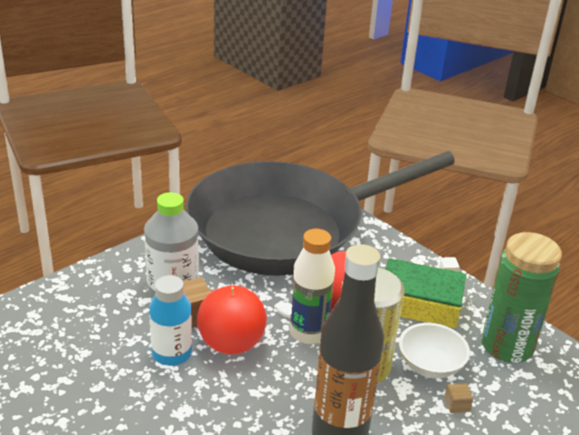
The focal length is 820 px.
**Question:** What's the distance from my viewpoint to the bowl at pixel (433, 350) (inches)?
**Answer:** 37.6

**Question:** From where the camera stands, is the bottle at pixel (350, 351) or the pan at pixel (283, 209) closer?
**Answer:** bottle

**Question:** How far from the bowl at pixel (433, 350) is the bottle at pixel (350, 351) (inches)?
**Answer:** 9.3

